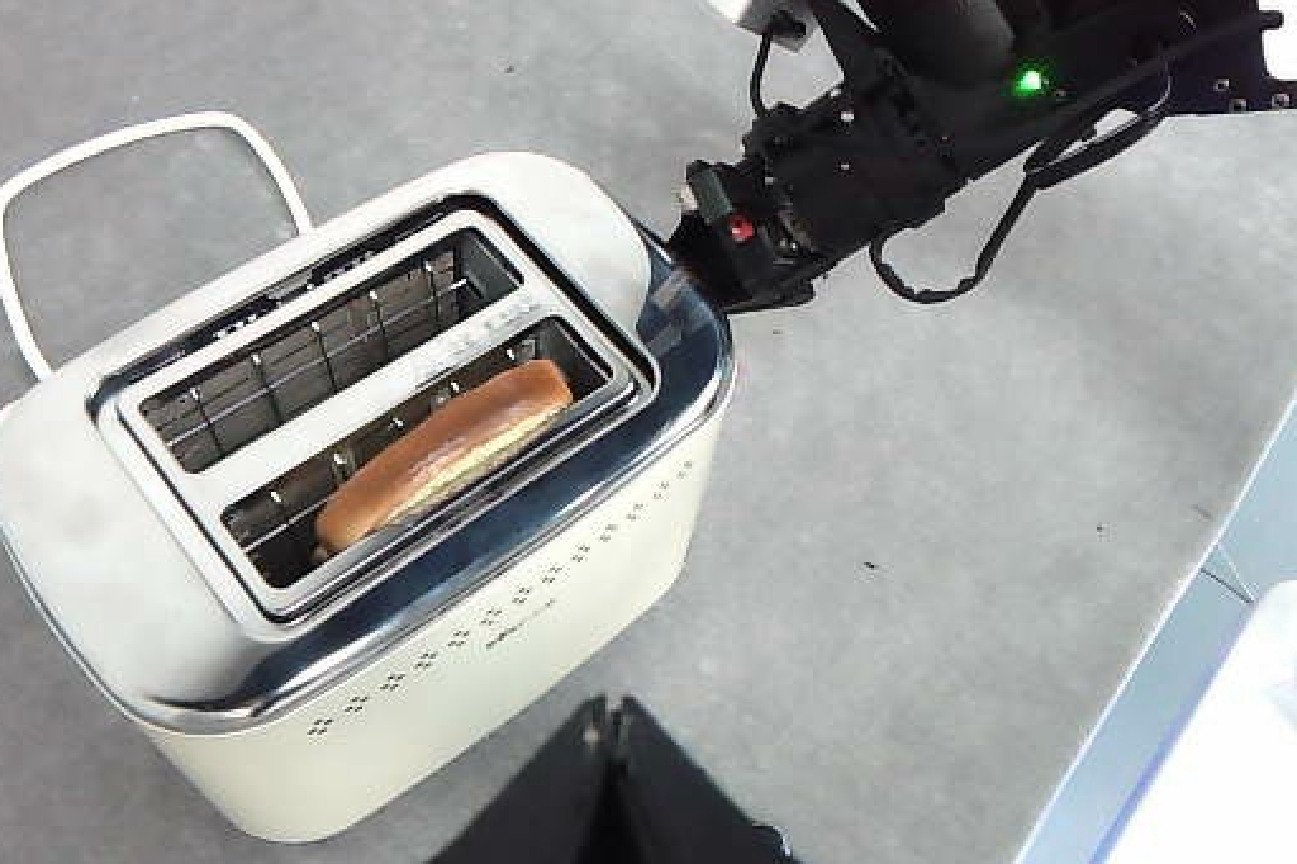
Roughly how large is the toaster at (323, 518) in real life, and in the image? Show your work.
Physical span ≈ 24.6 cm
Edge pixels: (87, 673), (687, 281)
Span in the image = √((687 − 87)² + (673 − 281)²) = 717 px
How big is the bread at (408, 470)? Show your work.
Physical span ≈ 9.9 cm
Edge pixels: (315, 527), (562, 378)
Span in the image = √((562 − 315)² + (527 − 378)²) = 288 px
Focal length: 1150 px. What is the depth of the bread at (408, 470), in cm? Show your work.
Depth = focal length × physical span ÷ span in the image = 1150 × 9.9 ÷ 288 = 39.5 cm
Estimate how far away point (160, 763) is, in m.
0.511
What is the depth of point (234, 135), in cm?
68.8
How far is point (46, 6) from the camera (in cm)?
72.9
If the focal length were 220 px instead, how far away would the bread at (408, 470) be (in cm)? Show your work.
Depth = focal length × physical span ÷ span in the image = 220 × 9.9 ÷ 288 = 7.6 cm
